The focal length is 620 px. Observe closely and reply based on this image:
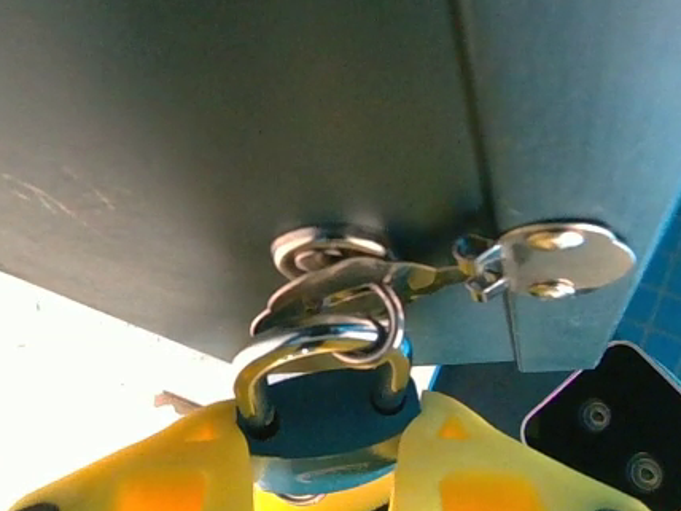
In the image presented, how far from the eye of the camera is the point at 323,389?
8.2cm

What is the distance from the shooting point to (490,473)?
0.072m

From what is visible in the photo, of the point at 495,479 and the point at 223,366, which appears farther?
the point at 223,366

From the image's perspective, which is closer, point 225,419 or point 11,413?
point 225,419

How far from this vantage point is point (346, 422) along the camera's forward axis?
0.271 ft

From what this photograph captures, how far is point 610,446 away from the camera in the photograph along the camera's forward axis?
170mm

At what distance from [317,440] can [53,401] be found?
124 millimetres

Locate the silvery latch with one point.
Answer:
(339, 274)

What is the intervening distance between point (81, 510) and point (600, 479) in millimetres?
146

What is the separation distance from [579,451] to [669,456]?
0.022 m

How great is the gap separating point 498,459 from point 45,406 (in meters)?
0.141

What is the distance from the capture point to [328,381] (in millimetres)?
81

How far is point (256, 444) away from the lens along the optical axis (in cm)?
7.9

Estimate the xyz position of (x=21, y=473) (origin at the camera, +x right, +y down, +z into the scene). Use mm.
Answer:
(-89, 61, 173)

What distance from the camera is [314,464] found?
76 mm

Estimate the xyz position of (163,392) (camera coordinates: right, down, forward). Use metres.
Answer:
(-0.063, 0.048, 0.219)

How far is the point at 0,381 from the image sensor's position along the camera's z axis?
0.154 meters
